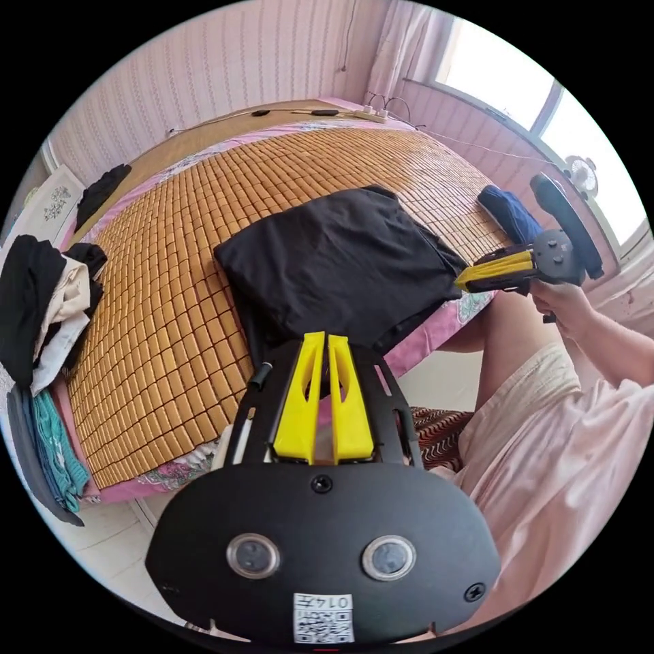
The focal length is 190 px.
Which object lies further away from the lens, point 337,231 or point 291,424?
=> point 337,231
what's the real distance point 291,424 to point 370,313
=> 24.4 centimetres
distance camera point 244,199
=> 35.7 centimetres
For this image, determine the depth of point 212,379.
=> 24.3 centimetres
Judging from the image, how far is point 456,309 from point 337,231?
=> 26.9 centimetres
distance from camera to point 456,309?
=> 32.8 centimetres
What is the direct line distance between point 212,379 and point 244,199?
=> 39.5 centimetres
